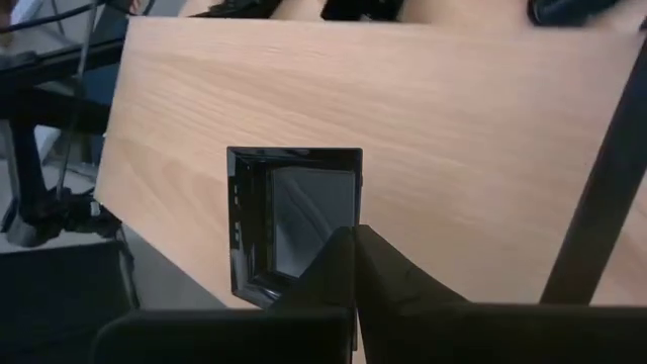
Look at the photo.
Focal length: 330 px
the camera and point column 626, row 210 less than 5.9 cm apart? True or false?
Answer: false
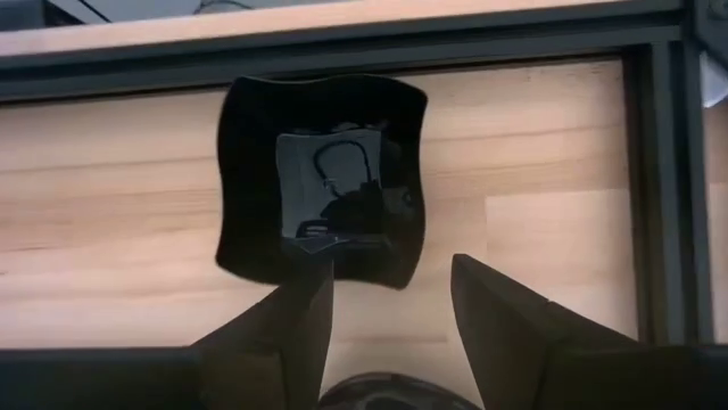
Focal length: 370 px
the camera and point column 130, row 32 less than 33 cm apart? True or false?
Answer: true
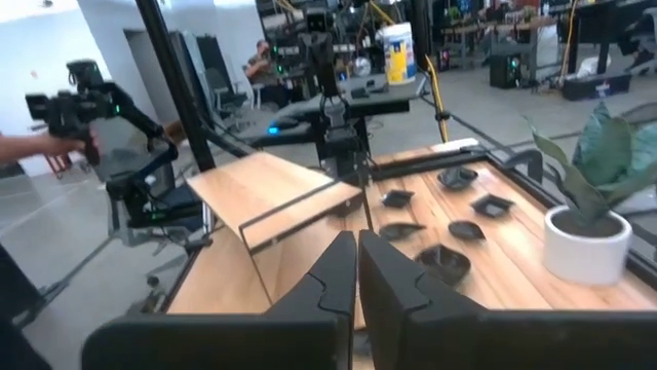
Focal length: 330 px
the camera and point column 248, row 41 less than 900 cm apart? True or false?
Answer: true
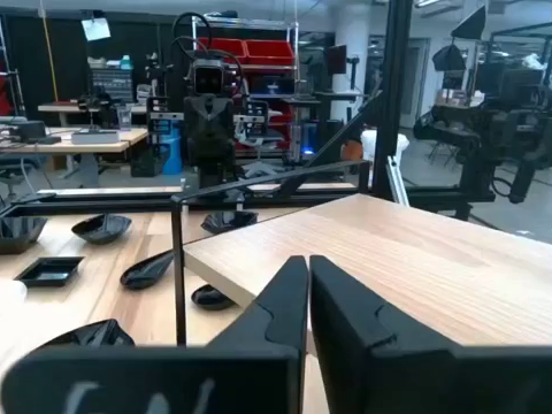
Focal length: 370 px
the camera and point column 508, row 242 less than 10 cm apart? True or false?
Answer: false
